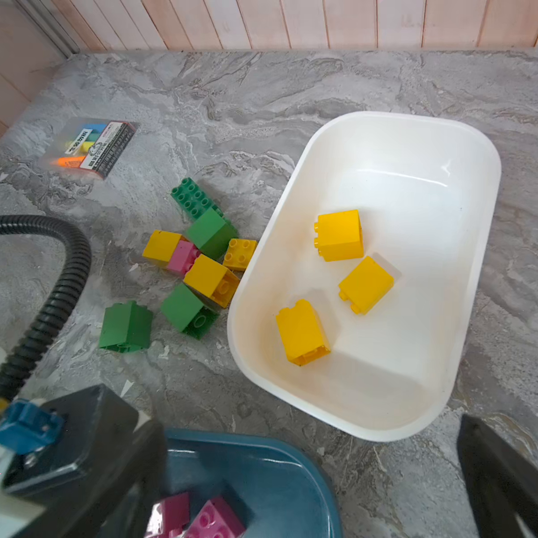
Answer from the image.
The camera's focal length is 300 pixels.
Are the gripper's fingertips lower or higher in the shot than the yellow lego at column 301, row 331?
In the shot, the gripper's fingertips appear lower than the yellow lego at column 301, row 331.
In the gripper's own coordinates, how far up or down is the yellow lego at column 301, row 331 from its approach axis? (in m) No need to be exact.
The TCP, moving up or down in the gripper's frame to center on the yellow lego at column 301, row 331, needs to go 0.07 meters down.
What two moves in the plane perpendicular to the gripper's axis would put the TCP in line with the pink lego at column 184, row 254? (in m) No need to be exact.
To center the pink lego at column 184, row 254 on the tool axis, the gripper moves 0.13 meters left and 0.05 meters down.
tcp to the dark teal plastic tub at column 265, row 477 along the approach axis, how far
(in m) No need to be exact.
About 0.08 meters.
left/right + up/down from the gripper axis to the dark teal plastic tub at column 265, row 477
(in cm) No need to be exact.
The gripper should go 3 centimeters left and 16 centimeters down.
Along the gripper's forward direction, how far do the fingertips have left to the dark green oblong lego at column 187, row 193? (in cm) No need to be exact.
The dark green oblong lego at column 187, row 193: 30 centimeters.
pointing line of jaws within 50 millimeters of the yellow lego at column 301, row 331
no
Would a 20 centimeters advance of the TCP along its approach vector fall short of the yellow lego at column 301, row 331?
no
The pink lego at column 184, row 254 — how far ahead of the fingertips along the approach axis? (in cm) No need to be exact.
22 centimeters in the pointing direction.
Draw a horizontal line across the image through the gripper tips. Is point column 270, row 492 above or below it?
Point column 270, row 492 appears below the gripper tips in the image.
